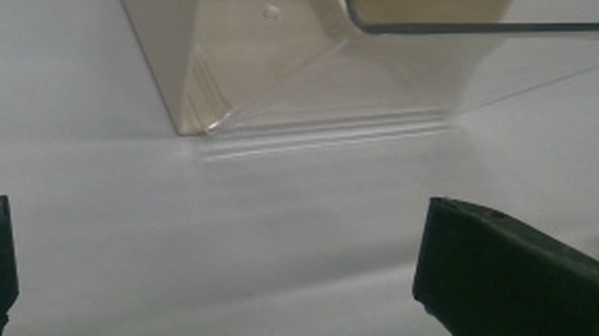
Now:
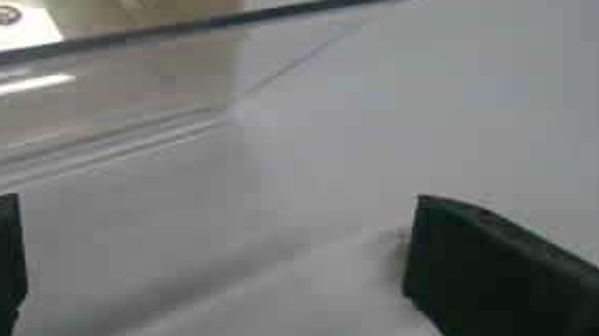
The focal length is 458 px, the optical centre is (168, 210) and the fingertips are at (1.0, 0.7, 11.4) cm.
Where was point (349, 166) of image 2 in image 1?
[561, 178]
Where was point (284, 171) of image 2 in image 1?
[505, 173]
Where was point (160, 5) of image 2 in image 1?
[414, 8]
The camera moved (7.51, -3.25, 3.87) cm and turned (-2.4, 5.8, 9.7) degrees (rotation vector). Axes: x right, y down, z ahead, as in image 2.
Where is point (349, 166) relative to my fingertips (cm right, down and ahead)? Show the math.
Match in image 1: (561, 178)
Lens distortion: small
With the camera's turn undone = (561, 178) rotated by (2.4, -5.8, -9.7) degrees = (478, 104)
Shift in x = 478 − 349 = 129 px
Pixels from centre = 478 − 168 = 310 px
Depth = (focal length × move right − pixels from centre × move ahead) ÷ shift = (458 × 7.51 − 310 × 3.87) ÷ 129 = (3439.58 − 1199.7) ÷ 129 = 2239.88 ÷ 129 = 17.4 cm
Right of the camera = (x − centre x) × depth ÷ focal length = (349 − 168) × 17.4 ÷ 458 = 6.9 cm
Down from the camera = (y − centre y) × depth ÷ focal length = (166 − 210) × 17.4 ÷ 458 = -1.7 cm
From the fingertips = (right, down, depth) − fingertips = (6.9, -1.7, 17.4) − (1.0, 0.7, 11.4) = (5.9, -2.4, 6.0) cm
If I closed now, would that point be between the fingertips? no
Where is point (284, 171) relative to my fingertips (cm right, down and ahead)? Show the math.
Match in image 1: (505, 173)
Lens distortion: small
With the camera's turn undone = (505, 173) rotated by (2.4, -5.8, -9.7) degrees = (429, 107)
Shift in x = 429 − 284 = 145 px
Pixels from centre = 429 − 168 = 261 px
Depth = (focal length × move right − pixels from centre × move ahead) ÷ shift = (458 × 7.51 − 261 × 3.87) ÷ 145 = (3439.58 − 1010.07) ÷ 145 = 2429.51 ÷ 145 = 16.8 cm
Right of the camera = (x − centre x) × depth ÷ focal length = (284 − 168) × 16.8 ÷ 458 = 4.3 cm
Down from the camera = (y − centre y) × depth ÷ focal length = (171 − 210) × 16.8 ÷ 458 = -1.4 cm
From the fingertips = (right, down, depth) − fingertips = (4.3, -1.4, 16.8) − (1.0, 0.7, 11.4) = (3.3, -2.1, 5.4) cm
If I closed now, would that point be between the fingertips? no
